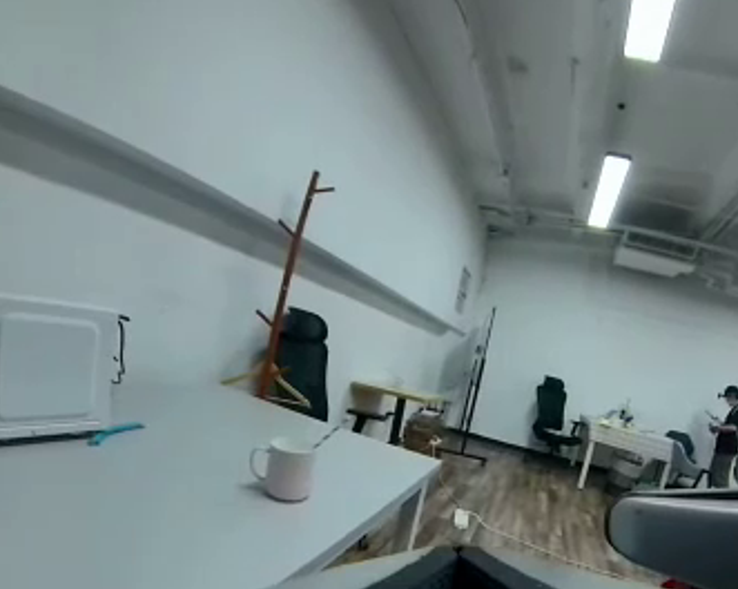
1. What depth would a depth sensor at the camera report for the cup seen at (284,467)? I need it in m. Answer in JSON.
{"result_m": 0.52}
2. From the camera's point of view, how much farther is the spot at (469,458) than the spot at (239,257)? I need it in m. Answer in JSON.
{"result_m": 1.67}
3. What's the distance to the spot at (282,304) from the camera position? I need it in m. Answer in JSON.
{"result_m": 1.49}
